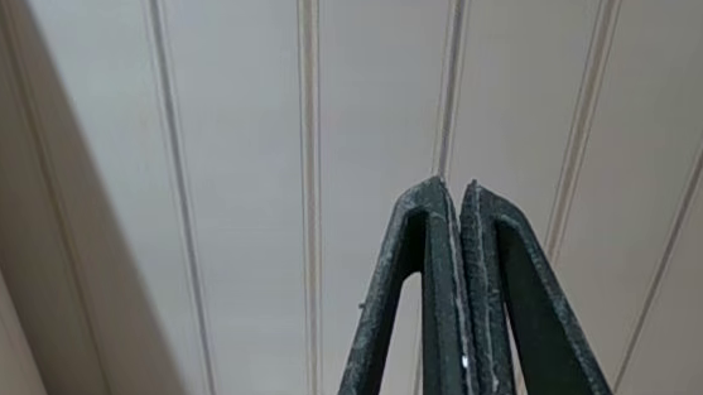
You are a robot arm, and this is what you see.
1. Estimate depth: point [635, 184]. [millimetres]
The distance between the lens and point [635, 184] is 699 mm.
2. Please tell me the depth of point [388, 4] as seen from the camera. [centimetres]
Point [388, 4] is at a depth of 62.3 cm.
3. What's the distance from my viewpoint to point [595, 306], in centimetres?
In camera coordinates, point [595, 306] has a depth of 80.0 cm.
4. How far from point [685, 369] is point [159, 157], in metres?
The real-world distance between point [159, 157] and point [685, 369] is approximately 0.581 m.
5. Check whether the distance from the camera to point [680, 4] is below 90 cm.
yep
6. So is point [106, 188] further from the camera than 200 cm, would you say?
nope
